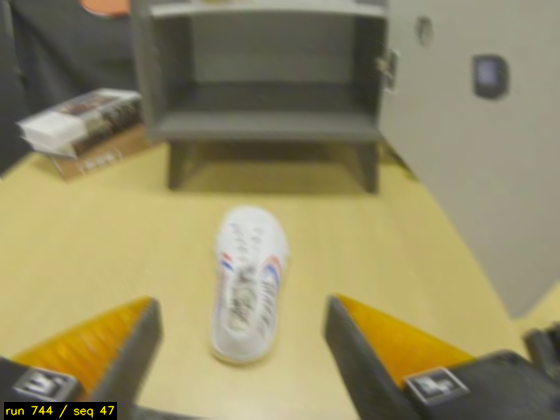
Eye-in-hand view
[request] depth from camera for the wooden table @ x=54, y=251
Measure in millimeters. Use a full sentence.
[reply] The distance from the camera to the wooden table @ x=54, y=251 comes out to 396 mm.
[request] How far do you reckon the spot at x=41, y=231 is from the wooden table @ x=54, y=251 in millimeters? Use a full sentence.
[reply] Measured in 3D, the distance from the spot at x=41, y=231 to the wooden table @ x=54, y=251 is 70 mm.
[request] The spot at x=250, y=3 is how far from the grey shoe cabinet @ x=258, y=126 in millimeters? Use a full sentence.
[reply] Measured in 3D, the distance from the grey shoe cabinet @ x=258, y=126 to the spot at x=250, y=3 is 208 mm.
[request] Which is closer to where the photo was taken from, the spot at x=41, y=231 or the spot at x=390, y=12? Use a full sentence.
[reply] Of the spot at x=41, y=231 and the spot at x=390, y=12, the one in front from the camera's view is the spot at x=390, y=12.
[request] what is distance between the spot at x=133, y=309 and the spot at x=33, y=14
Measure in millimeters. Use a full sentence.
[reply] The 3D distance between the spot at x=133, y=309 and the spot at x=33, y=14 comes to 1104 mm.
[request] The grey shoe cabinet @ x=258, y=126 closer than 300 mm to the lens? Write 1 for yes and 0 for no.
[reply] 0
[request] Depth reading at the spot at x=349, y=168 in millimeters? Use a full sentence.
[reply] The spot at x=349, y=168 is at a depth of 627 mm.
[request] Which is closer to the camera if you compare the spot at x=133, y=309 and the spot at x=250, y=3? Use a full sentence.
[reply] For the spot at x=133, y=309 versus the spot at x=250, y=3, closer to the camera is the spot at x=133, y=309.
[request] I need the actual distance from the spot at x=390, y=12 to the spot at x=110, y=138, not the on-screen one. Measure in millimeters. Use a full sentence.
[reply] The segment joining the spot at x=390, y=12 and the spot at x=110, y=138 has a length of 589 mm.
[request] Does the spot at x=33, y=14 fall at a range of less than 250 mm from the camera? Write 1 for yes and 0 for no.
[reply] 0
